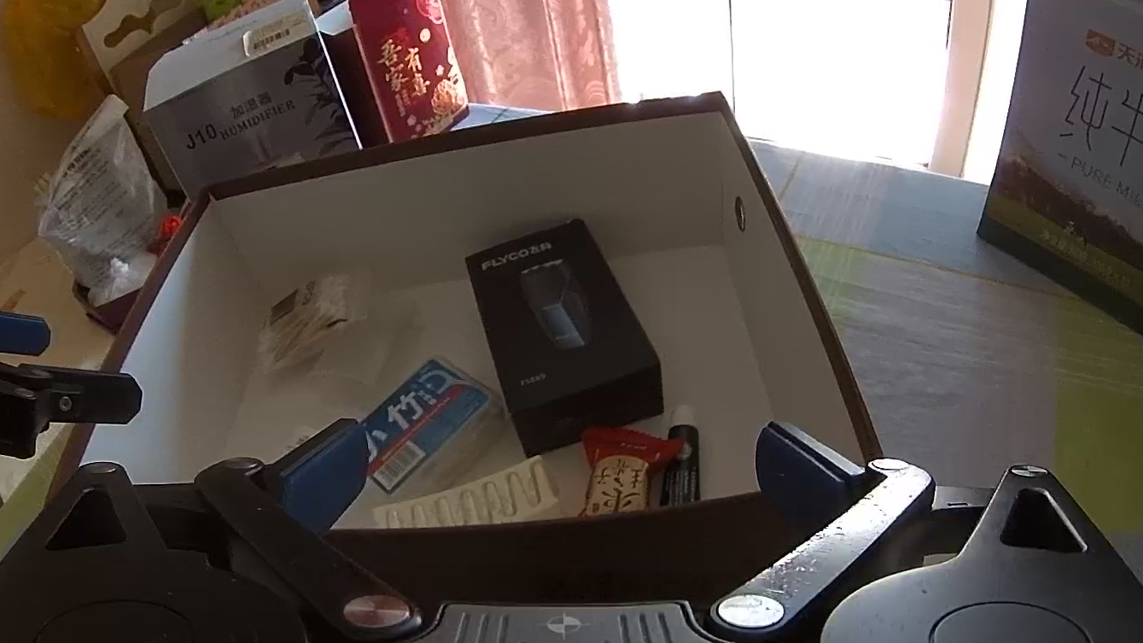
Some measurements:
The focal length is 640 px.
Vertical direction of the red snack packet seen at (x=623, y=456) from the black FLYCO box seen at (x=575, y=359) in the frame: down
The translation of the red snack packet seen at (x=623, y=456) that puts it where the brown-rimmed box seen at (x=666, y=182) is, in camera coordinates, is 0.035 m to the right, 0.142 m up and 0.097 m forward.
